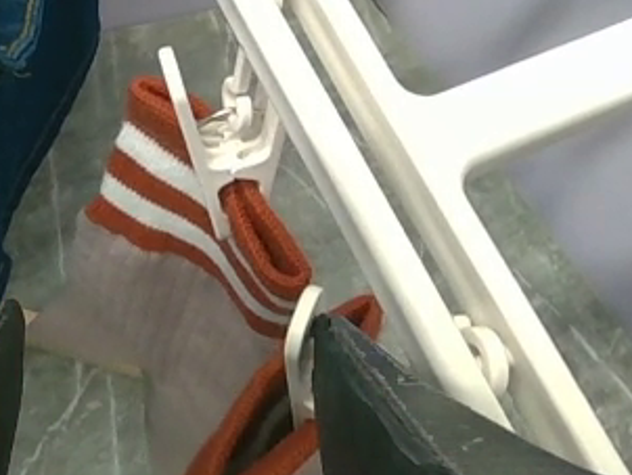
The vector from the surface at x=287, y=86 to the surface at x=478, y=19 has a length of 664 millimetres.
The offset in depth of the surface at x=122, y=381 relative to the surface at x=381, y=176 is 399 millimetres.
The surface at x=478, y=19 has a depth from the camera of 757 millimetres.
The surface at x=17, y=386 appears at a camera distance of 139 millimetres.
The estimated depth of the surface at x=11, y=363 from the camera is 134 millimetres.
